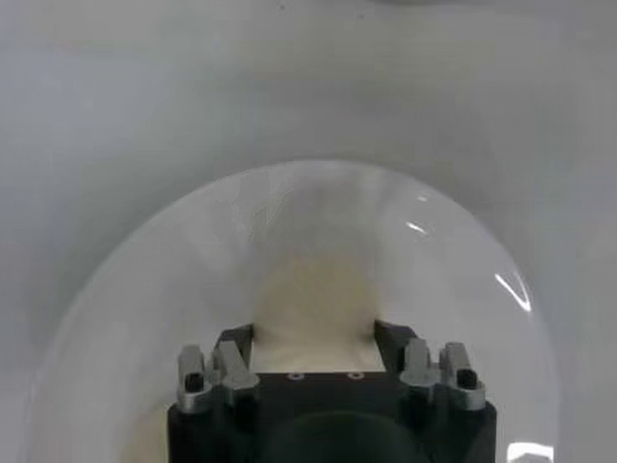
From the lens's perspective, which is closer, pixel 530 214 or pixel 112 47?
pixel 112 47

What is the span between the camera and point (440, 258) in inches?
10.62

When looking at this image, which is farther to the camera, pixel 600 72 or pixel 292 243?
pixel 600 72

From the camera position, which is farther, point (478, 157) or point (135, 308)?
point (478, 157)

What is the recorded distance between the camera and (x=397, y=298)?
26.3cm

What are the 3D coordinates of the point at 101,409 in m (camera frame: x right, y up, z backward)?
(-0.112, -0.096, -0.218)

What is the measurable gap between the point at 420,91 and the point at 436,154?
4.2cm

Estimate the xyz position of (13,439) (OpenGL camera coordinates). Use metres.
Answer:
(-0.156, -0.110, -0.210)

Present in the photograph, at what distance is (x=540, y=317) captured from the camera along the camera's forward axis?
29.1cm

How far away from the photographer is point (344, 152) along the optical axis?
258 mm

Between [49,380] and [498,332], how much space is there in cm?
27.4

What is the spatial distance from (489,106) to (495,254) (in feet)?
0.332

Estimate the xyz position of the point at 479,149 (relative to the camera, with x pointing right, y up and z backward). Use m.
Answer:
(0.116, 0.056, -0.284)

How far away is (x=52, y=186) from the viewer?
0.215m

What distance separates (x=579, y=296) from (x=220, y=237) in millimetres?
263

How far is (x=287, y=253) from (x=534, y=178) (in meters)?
0.187

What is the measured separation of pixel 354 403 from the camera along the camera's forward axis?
14.8 cm

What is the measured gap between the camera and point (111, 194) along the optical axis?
8.79 inches

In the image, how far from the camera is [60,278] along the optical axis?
0.710 ft

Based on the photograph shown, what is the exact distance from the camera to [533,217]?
296mm

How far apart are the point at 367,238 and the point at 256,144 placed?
0.288 ft
